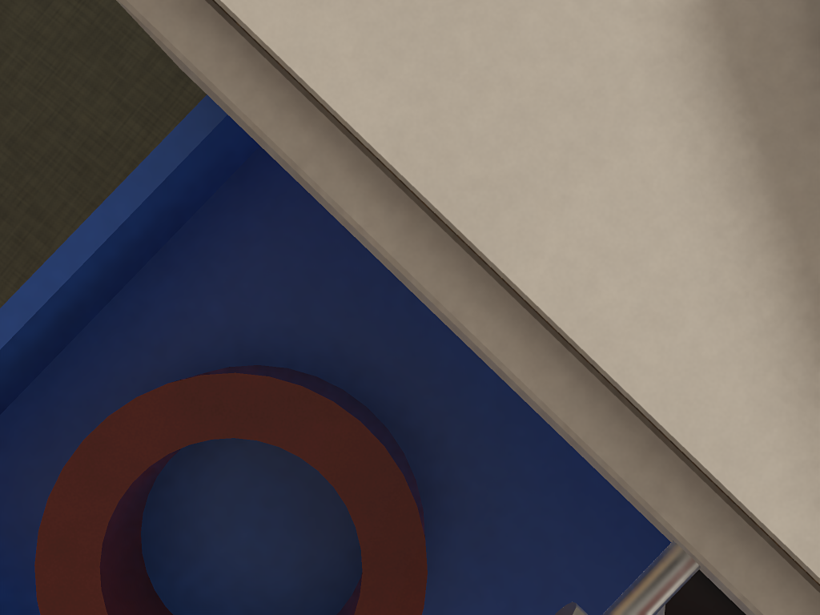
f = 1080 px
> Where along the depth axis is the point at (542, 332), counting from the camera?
19.9 centimetres
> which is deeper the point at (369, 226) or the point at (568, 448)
The point at (568, 448)
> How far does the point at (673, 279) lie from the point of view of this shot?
18.8 centimetres
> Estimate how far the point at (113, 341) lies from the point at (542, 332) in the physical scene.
20.5 centimetres
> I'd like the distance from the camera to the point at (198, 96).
64.1 centimetres
